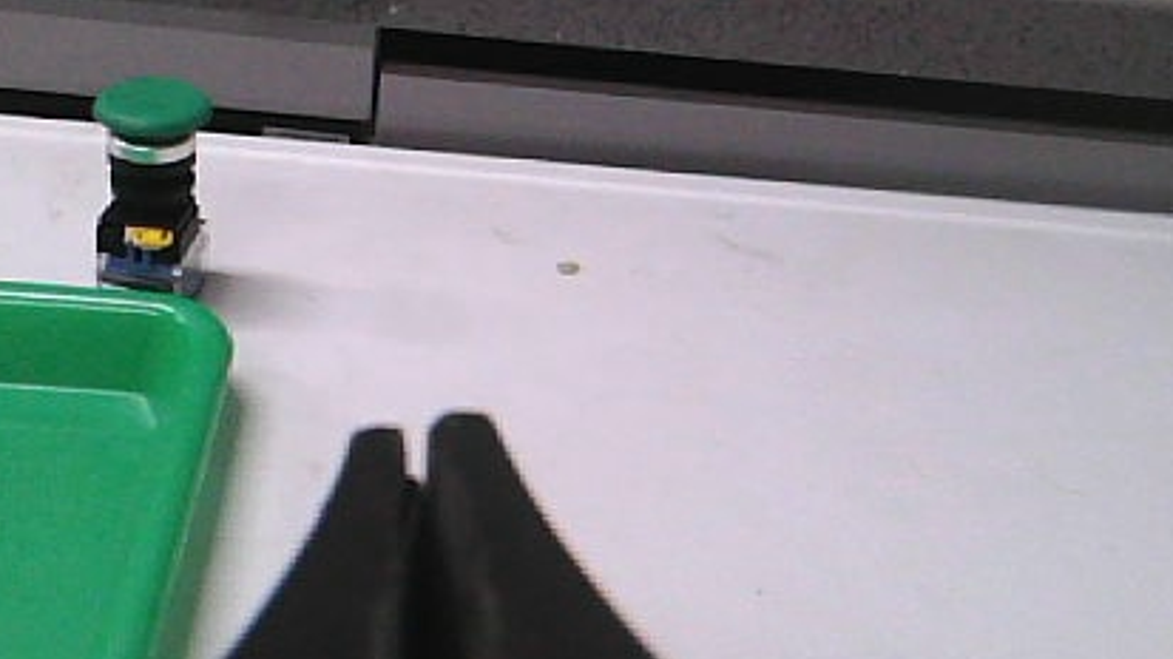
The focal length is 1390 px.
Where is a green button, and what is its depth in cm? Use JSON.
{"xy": [151, 106], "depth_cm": 46.7}
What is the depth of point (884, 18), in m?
0.58
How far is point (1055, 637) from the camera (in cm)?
38.1
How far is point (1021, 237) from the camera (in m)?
0.59
